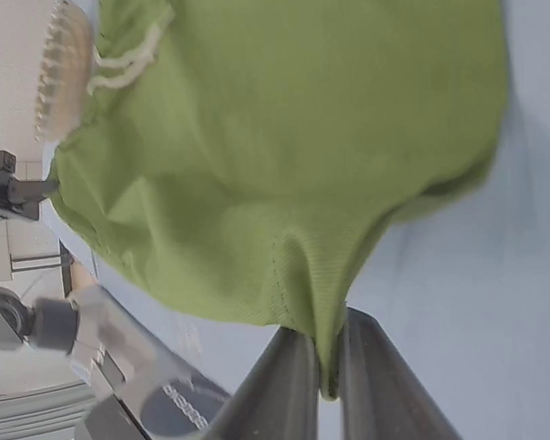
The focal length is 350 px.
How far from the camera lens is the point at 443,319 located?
0.140 metres

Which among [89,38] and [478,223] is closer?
[478,223]

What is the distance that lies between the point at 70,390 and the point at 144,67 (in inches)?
150.22

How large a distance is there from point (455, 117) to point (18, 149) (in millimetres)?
3393

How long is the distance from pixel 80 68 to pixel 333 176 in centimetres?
58.0

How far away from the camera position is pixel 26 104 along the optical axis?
2450mm

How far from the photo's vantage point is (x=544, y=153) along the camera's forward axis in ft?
0.326

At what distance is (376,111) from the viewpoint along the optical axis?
0.144 m

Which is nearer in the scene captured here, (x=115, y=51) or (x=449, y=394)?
(x=449, y=394)

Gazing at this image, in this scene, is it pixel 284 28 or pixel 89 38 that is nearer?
pixel 284 28

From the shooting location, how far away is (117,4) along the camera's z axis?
1.167ft

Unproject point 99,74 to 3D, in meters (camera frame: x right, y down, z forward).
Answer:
(-0.236, -0.179, 0.415)

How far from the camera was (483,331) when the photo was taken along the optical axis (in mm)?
127

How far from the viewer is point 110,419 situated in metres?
0.297

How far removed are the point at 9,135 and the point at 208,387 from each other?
314.4 centimetres

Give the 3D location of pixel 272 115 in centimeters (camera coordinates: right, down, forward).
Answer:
(-0.2, -5.7, 18.9)

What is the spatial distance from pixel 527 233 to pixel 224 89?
0.616ft

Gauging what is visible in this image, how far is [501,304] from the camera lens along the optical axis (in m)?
0.120

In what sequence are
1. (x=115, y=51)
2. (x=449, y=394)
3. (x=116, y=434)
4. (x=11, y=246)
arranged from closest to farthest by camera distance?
(x=449, y=394) < (x=116, y=434) < (x=115, y=51) < (x=11, y=246)

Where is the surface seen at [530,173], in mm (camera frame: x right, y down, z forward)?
(89, -13, 104)

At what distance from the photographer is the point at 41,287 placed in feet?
10.616

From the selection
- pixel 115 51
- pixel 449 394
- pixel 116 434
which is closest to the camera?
pixel 449 394

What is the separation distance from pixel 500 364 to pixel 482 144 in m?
0.088
